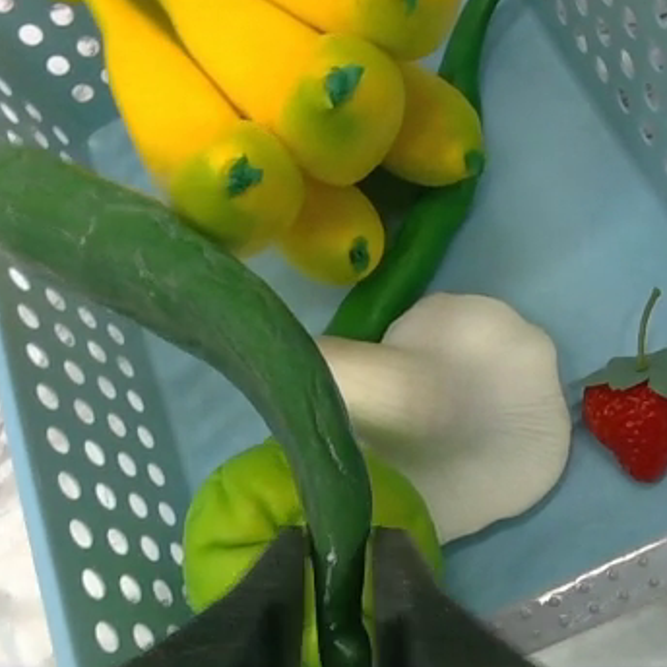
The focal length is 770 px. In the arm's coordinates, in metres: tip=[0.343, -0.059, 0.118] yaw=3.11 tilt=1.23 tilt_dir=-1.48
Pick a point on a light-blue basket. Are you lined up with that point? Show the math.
Light-blue basket: at (658, 158)
Going straight down, the gripper lands at: (341, 541)
Offset right in the picture ≈ 0.078 m
Offset up in the picture ≈ 0.132 m
Picture right, in the arm's axes = (cos(yaw), sin(yaw)) = (cos(3.11), sin(3.11)) = (-1.000, 0.032)
Picture up, in the arm's axes = (-sin(yaw), cos(yaw)) = (-0.032, -1.000)
Move = offset right * picture right + offset up * picture up = 0.078 * (-1.000, 0.032) + 0.132 * (-0.032, -1.000) = (-0.082, -0.130) m
Target = tip + move = (0.343, -0.059) + (-0.082, -0.130) = (0.261, -0.189) m
Length of the move = sqrt((-0.082)^2 + (-0.130)^2) = 0.154 m
Lined up (within 0.02 m)? 0.154 >= 0.02, so no
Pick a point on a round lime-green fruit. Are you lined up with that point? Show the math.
Round lime-green fruit: at (245, 503)
Going straight down, the gripper lands at: (341, 541)
Offset right in the picture ≈ -0.030 m
Offset up in the picture ≈ 0.015 m
Picture right, in the arm's axes = (cos(yaw), sin(yaw)) = (cos(3.11), sin(3.11)) = (-1.000, 0.032)
Picture up, in the arm's axes = (-sin(yaw), cos(yaw)) = (-0.032, -1.000)
Move = offset right * picture right + offset up * picture up = -0.030 * (-1.000, 0.032) + 0.015 * (-0.032, -1.000) = (0.030, -0.016) m
Target = tip + move = (0.343, -0.059) + (0.030, -0.016) = (0.373, -0.075) m
Length of the move = sqrt(0.030^2 + (-0.016)^2) = 0.034 m
Lined up (within 0.02 m)? 0.034 >= 0.02, so no
